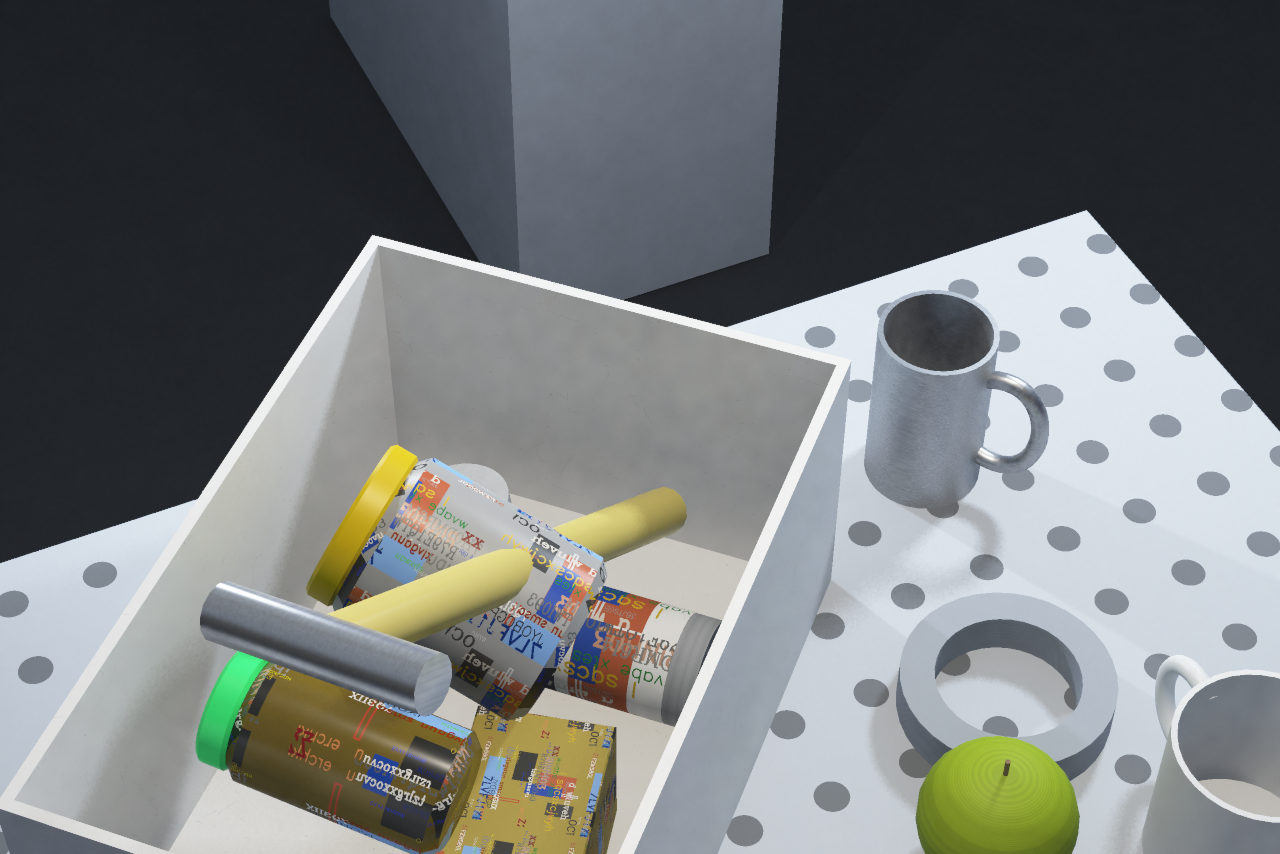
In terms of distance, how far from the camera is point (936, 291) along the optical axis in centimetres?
134.4

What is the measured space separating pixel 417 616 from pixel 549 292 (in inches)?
9.90

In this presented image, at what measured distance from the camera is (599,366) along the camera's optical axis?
4.197 ft

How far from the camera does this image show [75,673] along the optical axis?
129.7cm

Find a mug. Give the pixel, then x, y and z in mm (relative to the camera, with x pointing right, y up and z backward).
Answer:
(940, 407), at (161, 10, -1318)

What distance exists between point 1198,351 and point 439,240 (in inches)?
57.19

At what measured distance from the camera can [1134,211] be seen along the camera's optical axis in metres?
2.831

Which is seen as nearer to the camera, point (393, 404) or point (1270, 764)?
point (1270, 764)

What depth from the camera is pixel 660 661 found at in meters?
1.233

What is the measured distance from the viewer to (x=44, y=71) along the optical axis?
2999 mm

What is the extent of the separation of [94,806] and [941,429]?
1.617 ft

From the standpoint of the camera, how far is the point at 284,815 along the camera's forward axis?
1.233m

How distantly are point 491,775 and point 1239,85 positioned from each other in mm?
2074

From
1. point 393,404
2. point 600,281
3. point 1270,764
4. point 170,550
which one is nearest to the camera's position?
point 170,550

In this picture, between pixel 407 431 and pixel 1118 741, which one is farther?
pixel 407 431

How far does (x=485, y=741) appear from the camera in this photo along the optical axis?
117.6cm

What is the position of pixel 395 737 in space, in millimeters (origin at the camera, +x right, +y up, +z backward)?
(-109, -138, -1097)

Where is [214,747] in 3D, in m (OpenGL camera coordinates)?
(-0.191, -0.144, -1.108)
